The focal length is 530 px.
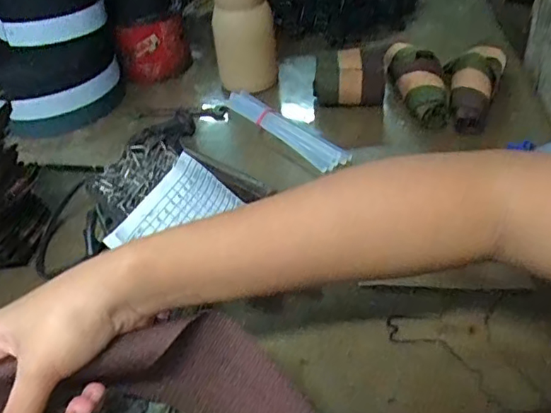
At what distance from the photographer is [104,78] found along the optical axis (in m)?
0.708

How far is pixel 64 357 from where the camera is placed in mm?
269

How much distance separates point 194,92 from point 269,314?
0.405 meters

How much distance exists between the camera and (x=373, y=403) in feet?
1.169

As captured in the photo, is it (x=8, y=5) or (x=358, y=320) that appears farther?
(x=8, y=5)

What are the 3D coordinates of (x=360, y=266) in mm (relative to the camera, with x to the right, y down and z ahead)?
(48, 34, 303)

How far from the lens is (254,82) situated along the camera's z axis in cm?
68.7

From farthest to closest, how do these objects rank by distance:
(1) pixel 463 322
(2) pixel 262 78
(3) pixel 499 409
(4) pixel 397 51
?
(2) pixel 262 78 → (4) pixel 397 51 → (1) pixel 463 322 → (3) pixel 499 409

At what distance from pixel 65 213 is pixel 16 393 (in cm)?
28.7

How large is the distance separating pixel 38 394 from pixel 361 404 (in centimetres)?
20.0

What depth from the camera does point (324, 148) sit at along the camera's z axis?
55.3 cm

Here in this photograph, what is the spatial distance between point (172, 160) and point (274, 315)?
0.470 feet

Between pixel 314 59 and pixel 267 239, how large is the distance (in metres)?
0.429

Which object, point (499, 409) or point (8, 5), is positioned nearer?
point (499, 409)

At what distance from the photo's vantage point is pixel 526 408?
350 mm

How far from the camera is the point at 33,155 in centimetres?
64.0

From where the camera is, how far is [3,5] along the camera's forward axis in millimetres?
679

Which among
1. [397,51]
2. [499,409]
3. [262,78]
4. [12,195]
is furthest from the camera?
[262,78]

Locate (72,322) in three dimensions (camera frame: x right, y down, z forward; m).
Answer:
(-0.103, 0.059, 0.269)

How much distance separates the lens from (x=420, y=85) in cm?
60.2

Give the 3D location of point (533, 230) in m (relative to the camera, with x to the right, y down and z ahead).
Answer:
(0.129, 0.012, 0.267)

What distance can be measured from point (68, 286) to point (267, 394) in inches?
5.02

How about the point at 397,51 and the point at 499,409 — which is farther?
the point at 397,51
